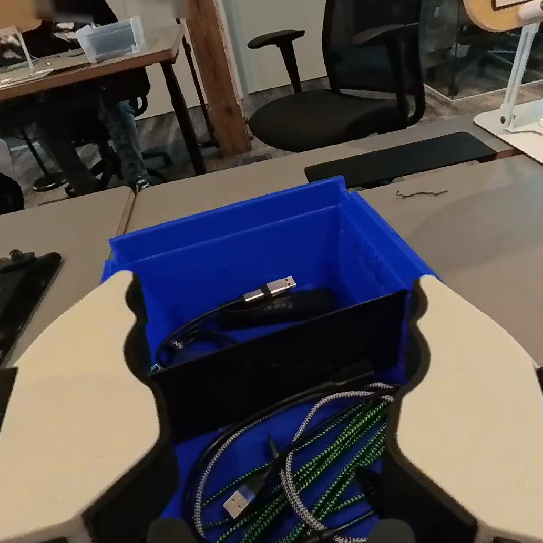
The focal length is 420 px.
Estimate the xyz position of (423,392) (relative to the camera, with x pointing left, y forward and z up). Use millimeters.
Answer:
(-29, 78, -24)

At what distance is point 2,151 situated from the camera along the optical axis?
89.99 inches

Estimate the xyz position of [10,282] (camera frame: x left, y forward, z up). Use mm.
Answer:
(304, 504, -16)

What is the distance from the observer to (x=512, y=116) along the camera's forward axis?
60.8cm

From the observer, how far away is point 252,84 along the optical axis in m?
3.85

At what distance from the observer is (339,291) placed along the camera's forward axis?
0.41 m

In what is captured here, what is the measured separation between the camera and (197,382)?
0.896 feet

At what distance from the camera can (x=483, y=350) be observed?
89 millimetres

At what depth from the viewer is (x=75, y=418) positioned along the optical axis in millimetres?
74

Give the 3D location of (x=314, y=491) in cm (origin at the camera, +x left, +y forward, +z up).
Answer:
(-2.8, 25.9, -14.2)

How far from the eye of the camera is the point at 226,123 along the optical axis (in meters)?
2.62

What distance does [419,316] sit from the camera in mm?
111
